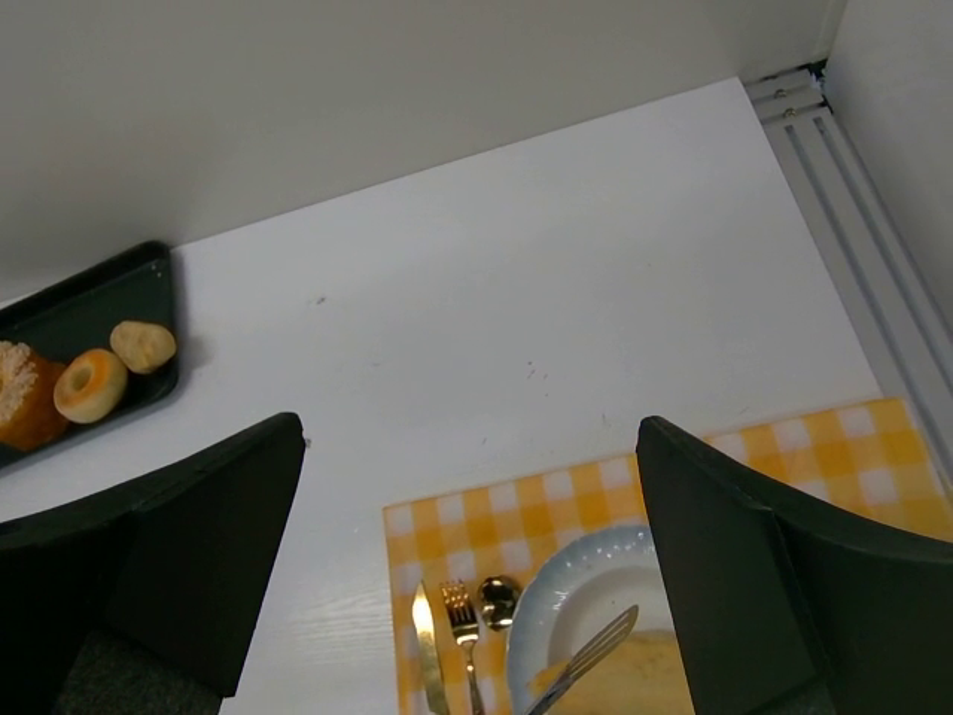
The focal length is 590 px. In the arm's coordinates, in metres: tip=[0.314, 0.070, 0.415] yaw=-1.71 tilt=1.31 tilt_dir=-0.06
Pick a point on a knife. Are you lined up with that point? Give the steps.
Knife: at (432, 674)
Going straight down, the gripper lands at: (613, 557)
Gap right in the image ≈ -0.161 m
Gap up in the image ≈ -0.089 m
Image right, in the arm's axes = (cos(yaw), sin(yaw)) = (cos(-1.71), sin(-1.71)) = (-0.139, -0.990)
Image up, in the arm's axes = (-sin(yaw), cos(yaw)) = (0.990, -0.139)
Move = gap right × image right + gap up × image up = -0.161 × (-0.139, -0.990) + (-0.089) × (0.990, -0.139) = (-0.066, 0.172) m
New position = tip + move = (0.314, 0.070) + (-0.066, 0.172) = (0.248, 0.242) m
Distance to move = √((-0.066)² + 0.172²) = 0.184 m
Lined up (within 0.02 m)? 0.184 ≥ 0.02, so no
